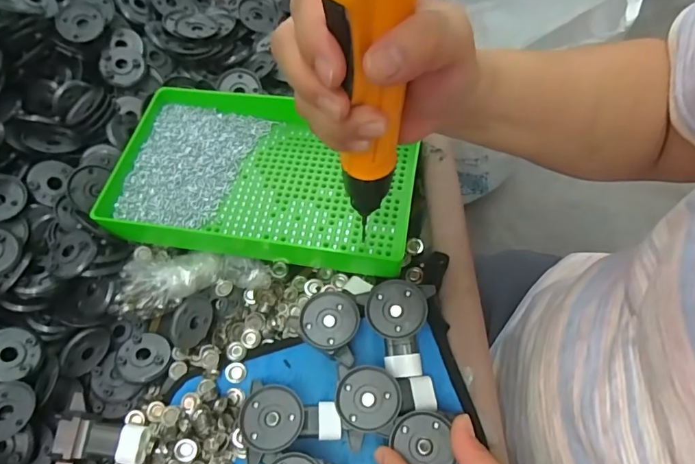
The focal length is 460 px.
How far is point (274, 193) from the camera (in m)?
0.361
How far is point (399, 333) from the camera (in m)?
0.312
